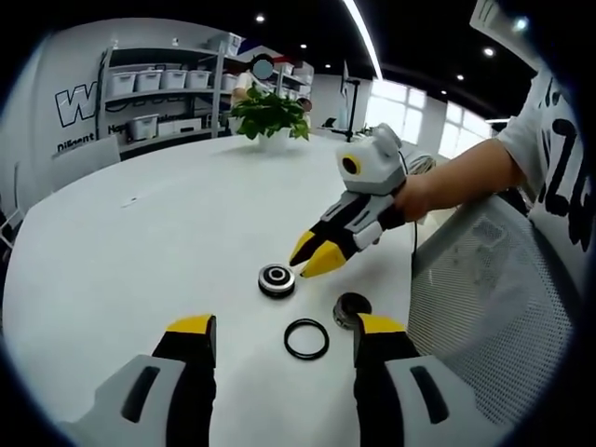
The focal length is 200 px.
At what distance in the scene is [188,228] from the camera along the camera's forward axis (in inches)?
11.94

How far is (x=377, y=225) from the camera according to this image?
193 mm

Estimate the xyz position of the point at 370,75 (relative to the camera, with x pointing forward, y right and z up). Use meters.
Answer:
(3.799, 2.043, 4.033)

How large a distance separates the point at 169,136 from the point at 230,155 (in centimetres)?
167.5

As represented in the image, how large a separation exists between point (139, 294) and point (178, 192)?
1.014 feet

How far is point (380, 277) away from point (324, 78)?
5.775 m

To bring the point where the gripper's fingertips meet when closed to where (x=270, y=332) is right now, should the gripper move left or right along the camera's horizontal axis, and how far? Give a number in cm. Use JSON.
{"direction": "left", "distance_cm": 2.6}

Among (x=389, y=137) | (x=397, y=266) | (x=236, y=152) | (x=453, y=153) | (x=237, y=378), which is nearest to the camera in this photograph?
(x=237, y=378)

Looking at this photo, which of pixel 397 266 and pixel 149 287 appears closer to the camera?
pixel 149 287

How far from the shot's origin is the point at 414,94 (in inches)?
138.03

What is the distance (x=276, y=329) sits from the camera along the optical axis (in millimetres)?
181

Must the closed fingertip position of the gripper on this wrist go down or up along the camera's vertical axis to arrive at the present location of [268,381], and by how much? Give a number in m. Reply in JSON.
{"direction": "down", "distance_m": 0.075}

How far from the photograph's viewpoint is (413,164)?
970 millimetres

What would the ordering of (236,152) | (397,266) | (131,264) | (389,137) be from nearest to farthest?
(389,137), (131,264), (397,266), (236,152)

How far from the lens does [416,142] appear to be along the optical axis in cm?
405.3

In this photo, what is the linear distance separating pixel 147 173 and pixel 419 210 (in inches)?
29.55

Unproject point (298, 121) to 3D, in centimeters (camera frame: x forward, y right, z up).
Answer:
(76.2, 2.2, 45.5)

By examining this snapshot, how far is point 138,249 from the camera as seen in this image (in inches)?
9.43

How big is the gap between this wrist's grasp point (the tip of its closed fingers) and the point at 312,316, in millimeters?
94

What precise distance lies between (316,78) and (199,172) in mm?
5537

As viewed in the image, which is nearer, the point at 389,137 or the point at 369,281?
the point at 389,137

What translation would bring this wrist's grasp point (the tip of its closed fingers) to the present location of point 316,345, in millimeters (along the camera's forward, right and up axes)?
(54, 19, -58)

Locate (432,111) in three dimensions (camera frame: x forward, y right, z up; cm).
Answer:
(346.3, 358.5, 299.6)

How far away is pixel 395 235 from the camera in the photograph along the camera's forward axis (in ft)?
1.205

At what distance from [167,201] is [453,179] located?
54.7cm

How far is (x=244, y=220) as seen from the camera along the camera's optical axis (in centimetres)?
34.8

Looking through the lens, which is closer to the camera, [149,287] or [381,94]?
[149,287]
